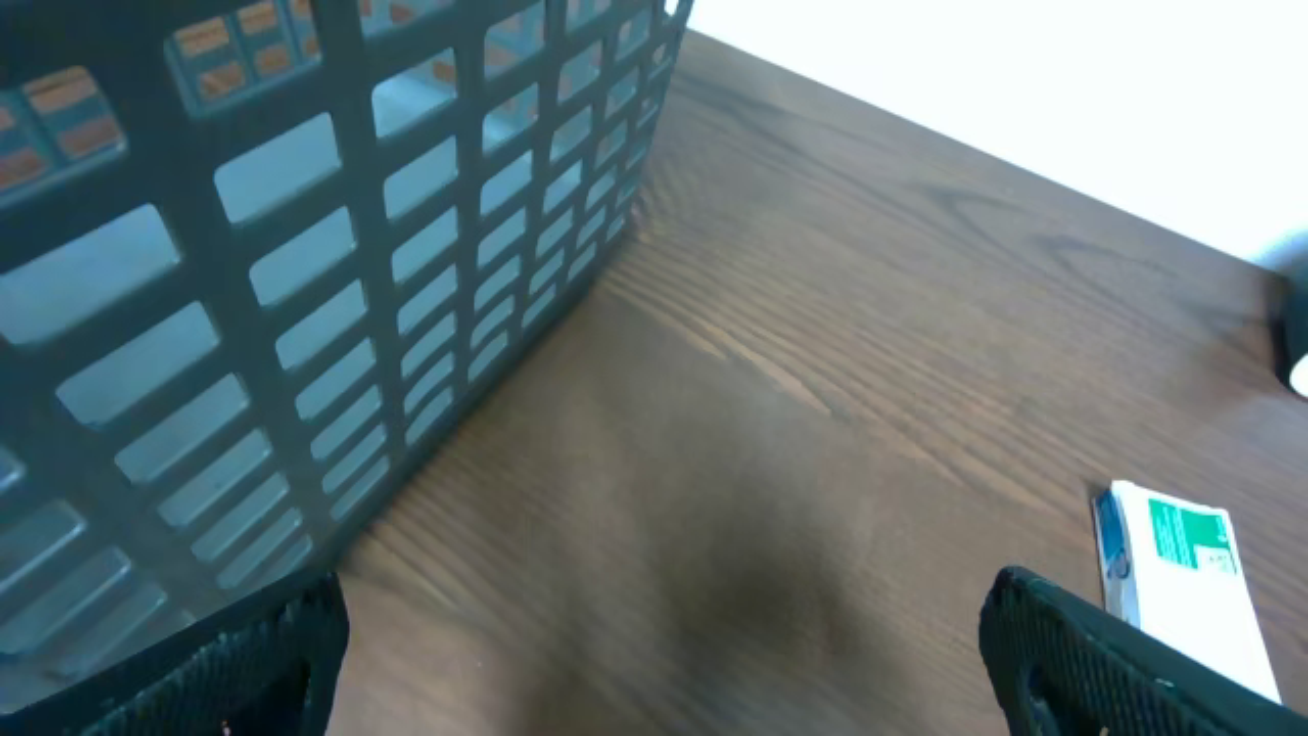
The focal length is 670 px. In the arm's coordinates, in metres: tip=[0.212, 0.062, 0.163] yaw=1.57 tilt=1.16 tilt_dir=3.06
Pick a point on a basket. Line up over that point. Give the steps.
Basket: at (319, 180)
Where the gripper would land: below the image
Error right in the image: about -0.070 m
Error up in the image: about 0.078 m
Image right, in the arm's axes = (cos(yaw), sin(yaw)) = (cos(1.57), sin(1.57)) = (0.001, 1.000)
Image up, in the arm's axes = (-sin(yaw), cos(yaw)) = (-1.000, 0.001)
Move = error right * image right + error up * image up = -0.070 * (0.001, 1.000) + 0.078 * (-1.000, 0.001) = (-0.078, -0.070) m
Target = tip + move = (0.212, 0.062) + (-0.078, -0.070) = (0.134, -0.008) m
Length of the move = sqrt((-0.078)^2 + (-0.070)^2) = 0.105 m
Lined up already (within 0.02 m)? 0.105 >= 0.02, so no
